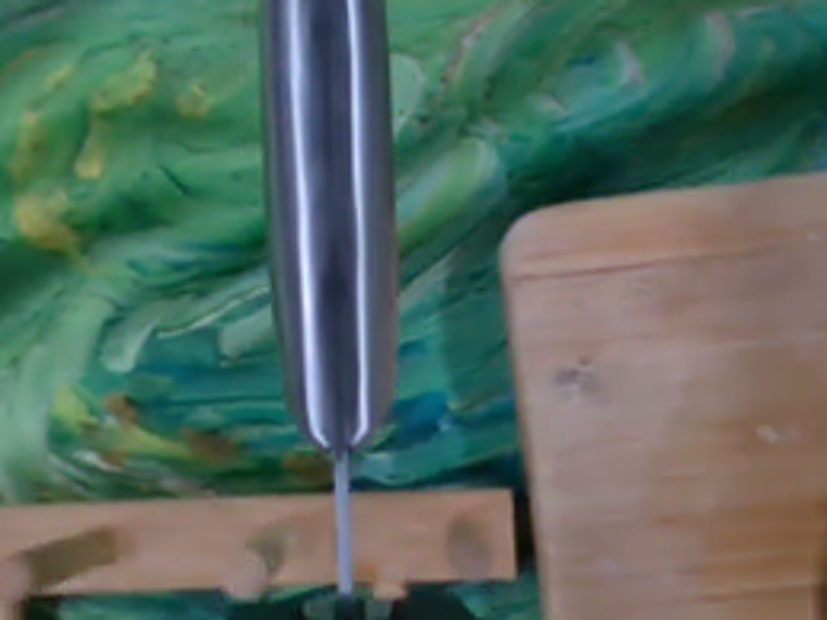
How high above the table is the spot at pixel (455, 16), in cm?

0.0 cm

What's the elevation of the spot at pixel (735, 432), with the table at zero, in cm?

1.8 cm

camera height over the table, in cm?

37.3 cm

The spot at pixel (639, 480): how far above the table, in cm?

1.8 cm

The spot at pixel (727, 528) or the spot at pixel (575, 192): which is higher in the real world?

the spot at pixel (727, 528)

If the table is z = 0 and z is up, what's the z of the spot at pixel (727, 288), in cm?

1.5 cm

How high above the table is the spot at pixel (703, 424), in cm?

1.8 cm

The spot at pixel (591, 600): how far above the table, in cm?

1.7 cm

